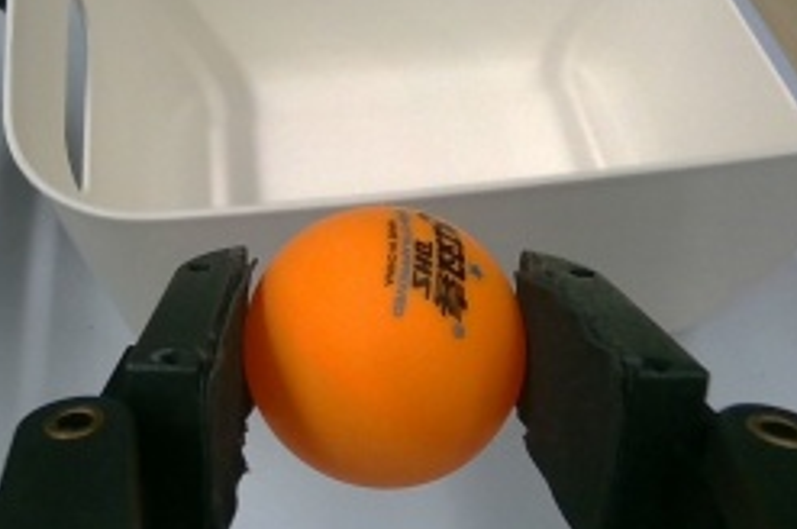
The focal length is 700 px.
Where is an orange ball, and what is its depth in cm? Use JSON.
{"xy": [382, 346], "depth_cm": 7.2}
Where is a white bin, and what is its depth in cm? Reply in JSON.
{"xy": [501, 43], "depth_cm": 35.9}
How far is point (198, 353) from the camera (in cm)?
7.0
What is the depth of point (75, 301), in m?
0.307
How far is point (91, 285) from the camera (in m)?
0.311
